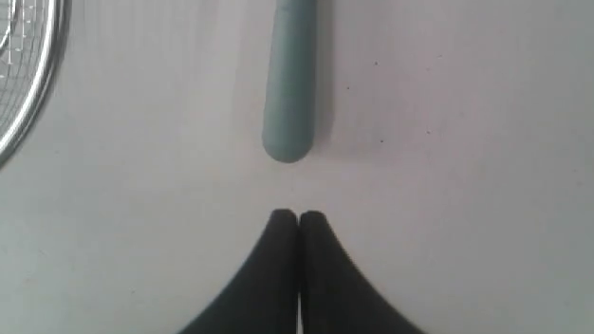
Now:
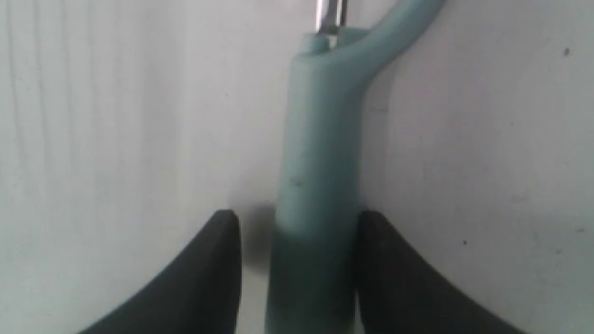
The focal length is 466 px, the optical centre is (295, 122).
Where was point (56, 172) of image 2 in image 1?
[159, 18]
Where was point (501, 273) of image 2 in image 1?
[399, 81]
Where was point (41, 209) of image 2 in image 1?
[148, 40]
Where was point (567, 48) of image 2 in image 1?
out of view
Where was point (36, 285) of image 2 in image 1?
[141, 88]
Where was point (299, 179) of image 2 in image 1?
[292, 14]
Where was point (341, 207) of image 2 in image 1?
[313, 30]
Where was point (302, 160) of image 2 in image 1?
[293, 4]
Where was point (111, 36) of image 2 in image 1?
out of view
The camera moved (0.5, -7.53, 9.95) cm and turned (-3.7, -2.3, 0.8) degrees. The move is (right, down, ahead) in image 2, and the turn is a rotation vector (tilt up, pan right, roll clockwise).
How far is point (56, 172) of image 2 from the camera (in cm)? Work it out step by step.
Match in image 1: (159, 18)
Lens distortion: small
Without the rotation = (159, 18) rotated by (3.7, 2.3, -0.8) degrees = (175, -11)
Parallax in y = -11 - 172 = -183 px
Pixels from centre = -11 - 122 = -133 px
Depth = (focal length × move down - pixels from centre × move ahead) / parallax = (466 × (-7.53) - (-133) × 9.95) / (-183) = (-3508.98 - (-1323.35)) / (-183) = -2185.63 / (-183) = 11.9 cm
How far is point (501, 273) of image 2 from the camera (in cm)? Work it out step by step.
Match in image 1: (399, 81)
Lens distortion: small
Without the rotation = (399, 81) rotated by (3.7, 2.3, -0.8) degrees = (419, 48)
Parallax in y = 48 - 273 = -225 px
Pixels from centre = 48 - 122 = -74 px
Depth = (focal length × move down - pixels from centre × move ahead) / parallax = (466 × (-7.53) - (-74) × 9.95) / (-225) = (-3508.98 - (-736.3)) / (-225) = -2772.68 / (-225) = 12.3 cm
